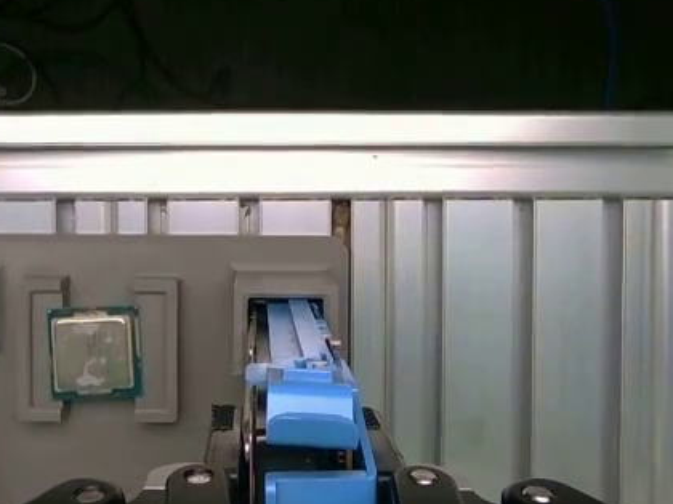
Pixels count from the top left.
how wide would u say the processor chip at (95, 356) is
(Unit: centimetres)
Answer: 3.5 centimetres.
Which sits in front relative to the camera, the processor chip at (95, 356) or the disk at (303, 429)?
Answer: The disk.
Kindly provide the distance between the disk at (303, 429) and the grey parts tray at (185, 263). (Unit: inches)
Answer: 5.9 inches.
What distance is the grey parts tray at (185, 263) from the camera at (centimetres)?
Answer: 26.5 centimetres.
